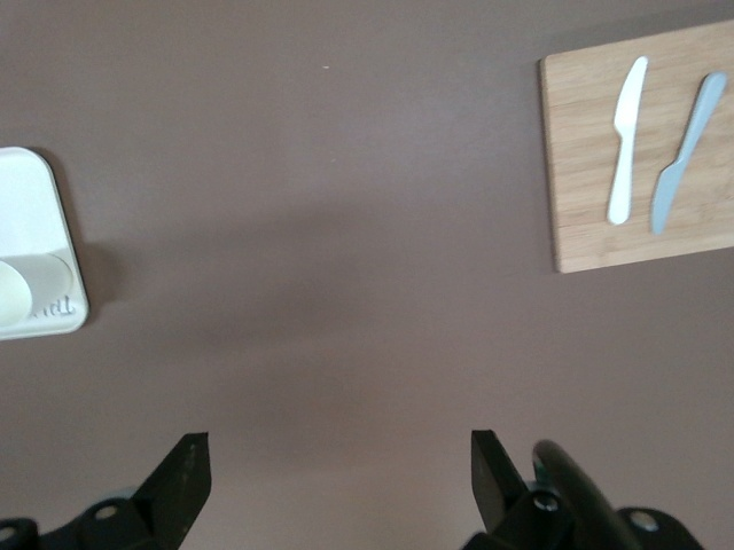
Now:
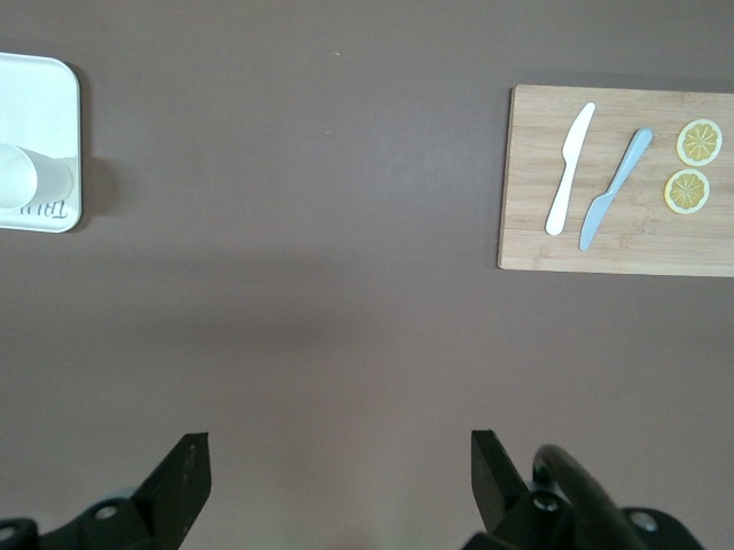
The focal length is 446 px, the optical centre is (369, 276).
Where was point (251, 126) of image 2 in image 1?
[247, 172]
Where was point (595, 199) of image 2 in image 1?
[663, 172]
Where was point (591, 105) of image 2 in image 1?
[642, 60]
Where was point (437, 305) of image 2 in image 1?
[495, 326]
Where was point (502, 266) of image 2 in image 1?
[563, 270]
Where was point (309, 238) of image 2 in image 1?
[337, 282]
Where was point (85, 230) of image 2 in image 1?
[98, 321]
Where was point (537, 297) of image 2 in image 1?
[608, 295]
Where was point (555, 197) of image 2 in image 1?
[614, 179]
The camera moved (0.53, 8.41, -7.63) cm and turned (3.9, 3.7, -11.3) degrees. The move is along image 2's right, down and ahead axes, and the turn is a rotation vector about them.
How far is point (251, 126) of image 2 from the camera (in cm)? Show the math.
In image 1: (247, 172)
Lens distortion: small
Without the rotation = (247, 172) rotated by (-3.9, -3.7, 11.3) degrees = (238, 177)
Shift in y = 177 - 126 = 51 px
Pixels from centre = 177 - 276 = -99 px
Depth = (focal length × move down - pixels from centre × move ahead) / shift = (446 × 8.41 - (-99) × (-7.63)) / 51 = (3750.86 - 755.37) / 51 = 2995.49 / 51 = 58.7 cm
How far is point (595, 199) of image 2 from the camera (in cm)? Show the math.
In image 1: (663, 172)
Lens distortion: small
Without the rotation = (663, 172) rotated by (-3.9, -3.7, 11.3) degrees = (632, 260)
Shift in y = 260 - 199 = 61 px
Pixels from centre = 260 - 276 = -16 px
Depth = (focal length × move down - pixels from centre × move ahead) / shift = (446 × 8.41 - (-16) × (-7.63)) / 61 = (3750.86 - 122.08) / 61 = 3628.78 / 61 = 59.5 cm
